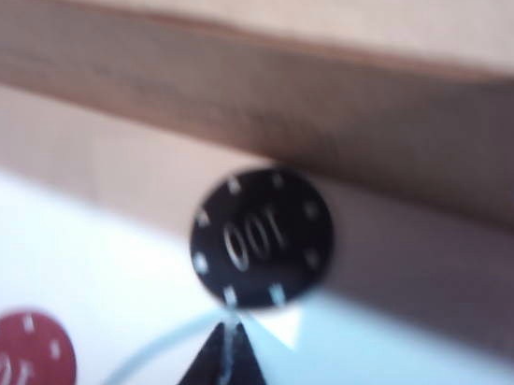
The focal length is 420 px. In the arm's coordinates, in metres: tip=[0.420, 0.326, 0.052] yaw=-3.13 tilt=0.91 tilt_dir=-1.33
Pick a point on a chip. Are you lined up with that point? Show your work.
Chip: pixel (262, 236)
Where the gripper would land if it went straight down: (245, 322)
Offset right in the picture: about 0.004 m
Offset up in the picture: about 0.021 m
Picture right, in the arm's axes = (cos(yaw), sin(yaw)) = (cos(-3.13), sin(-3.13)) = (-1.000, -0.012)
Picture up, in the arm's axes = (-sin(yaw), cos(yaw)) = (0.012, -1.000)
Move = offset right * picture right + offset up * picture up = 0.004 * (-1.000, -0.012) + 0.021 * (0.012, -1.000) = (-0.004, -0.021) m
Goal = tip + move = (0.420, 0.326) + (-0.004, -0.021) = (0.416, 0.305) m
Length of the move = sqrt((-0.004)^2 + (-0.021)^2) = 0.021 m
Lined up (within 0.02 m)? 0.021 >= 0.02, so no
